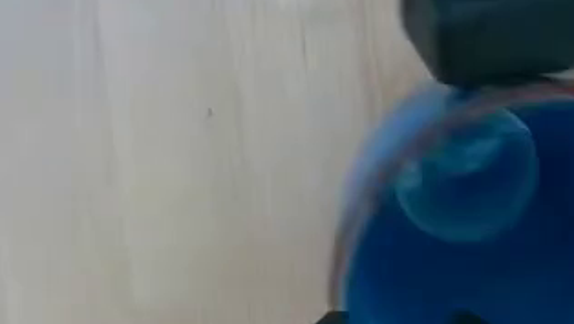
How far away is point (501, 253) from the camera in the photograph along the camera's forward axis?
17.8 cm

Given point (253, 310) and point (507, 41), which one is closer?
point (507, 41)

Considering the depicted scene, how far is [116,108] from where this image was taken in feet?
0.760

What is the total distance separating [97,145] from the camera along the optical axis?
23.0 centimetres

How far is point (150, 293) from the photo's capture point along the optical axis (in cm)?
22.3

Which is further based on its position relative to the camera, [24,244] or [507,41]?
[24,244]

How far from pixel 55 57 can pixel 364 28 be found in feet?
0.384

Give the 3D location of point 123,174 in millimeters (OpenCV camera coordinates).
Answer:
(-61, 6, 229)

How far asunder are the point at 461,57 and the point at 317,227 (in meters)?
0.124

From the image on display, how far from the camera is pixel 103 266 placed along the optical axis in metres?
0.224

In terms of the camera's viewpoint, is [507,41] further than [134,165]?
No

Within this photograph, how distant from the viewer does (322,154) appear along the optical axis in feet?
0.752

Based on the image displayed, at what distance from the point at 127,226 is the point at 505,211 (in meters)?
0.136

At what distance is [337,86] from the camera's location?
0.233m

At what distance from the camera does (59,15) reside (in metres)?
0.236

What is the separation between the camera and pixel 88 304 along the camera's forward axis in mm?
222

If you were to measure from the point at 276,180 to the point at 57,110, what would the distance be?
3.36 inches

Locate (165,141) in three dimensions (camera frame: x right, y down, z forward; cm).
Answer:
(-4.5, -0.7, 23.0)

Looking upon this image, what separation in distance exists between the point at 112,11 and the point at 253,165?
0.078m

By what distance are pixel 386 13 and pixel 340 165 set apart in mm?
62

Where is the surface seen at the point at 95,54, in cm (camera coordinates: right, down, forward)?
(-7.1, -3.9, 23.4)
